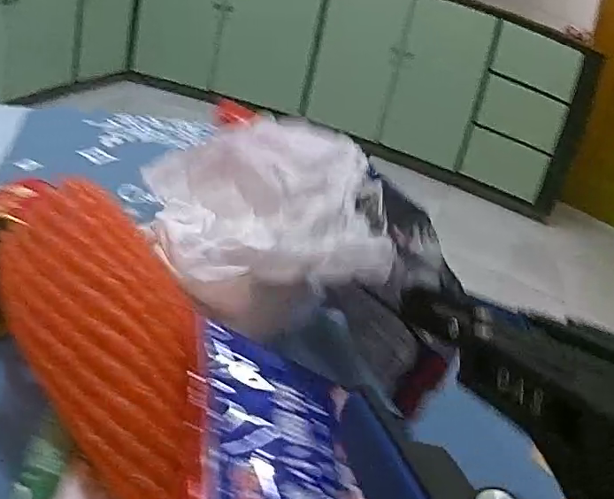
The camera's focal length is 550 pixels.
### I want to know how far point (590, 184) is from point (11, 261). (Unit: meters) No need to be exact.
The direct distance between point (590, 184) and point (11, 261) works out to 2.99 m.

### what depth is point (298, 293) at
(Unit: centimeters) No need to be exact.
From the lens, point (298, 293) is about 23 cm away.

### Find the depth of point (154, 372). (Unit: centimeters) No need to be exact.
Relative to the camera, point (154, 372) sits at a depth of 16 cm.

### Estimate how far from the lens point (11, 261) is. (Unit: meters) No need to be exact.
In this image, the depth of point (11, 261) is roughly 0.17 m.

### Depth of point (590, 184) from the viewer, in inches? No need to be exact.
The z-distance from the camera to point (590, 184) is 104 in.

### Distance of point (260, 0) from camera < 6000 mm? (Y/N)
Y.

